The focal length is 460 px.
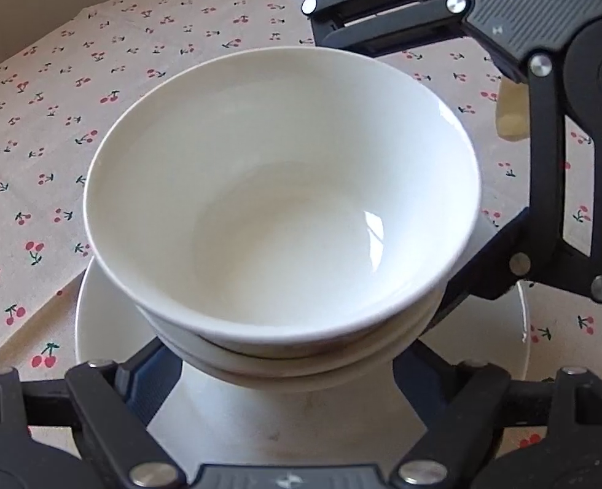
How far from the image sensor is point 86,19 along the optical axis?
402mm

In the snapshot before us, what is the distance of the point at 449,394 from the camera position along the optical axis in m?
0.101

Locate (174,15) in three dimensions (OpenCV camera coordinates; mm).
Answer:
(-124, -225, 398)

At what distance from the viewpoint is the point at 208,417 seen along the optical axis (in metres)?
0.178

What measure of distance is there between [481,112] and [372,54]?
0.552 feet

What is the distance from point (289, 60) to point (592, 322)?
20.3 cm

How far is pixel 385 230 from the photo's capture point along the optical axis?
0.147 meters

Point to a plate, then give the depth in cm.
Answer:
(109, 317), 17.8 cm

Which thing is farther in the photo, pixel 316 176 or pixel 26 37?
pixel 26 37

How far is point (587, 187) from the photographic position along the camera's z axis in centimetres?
26.0

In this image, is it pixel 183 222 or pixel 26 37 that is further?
pixel 26 37

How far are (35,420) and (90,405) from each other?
0.021 metres

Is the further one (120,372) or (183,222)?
(183,222)

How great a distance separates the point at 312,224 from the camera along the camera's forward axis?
15.3 centimetres

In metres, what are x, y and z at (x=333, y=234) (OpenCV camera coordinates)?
(0.011, -0.003, 0.151)

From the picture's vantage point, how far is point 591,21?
0.355 feet

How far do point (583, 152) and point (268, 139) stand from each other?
0.251 m

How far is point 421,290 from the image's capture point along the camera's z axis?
0.311 feet

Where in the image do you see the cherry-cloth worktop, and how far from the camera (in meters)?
(5, 139), 0.294 meters
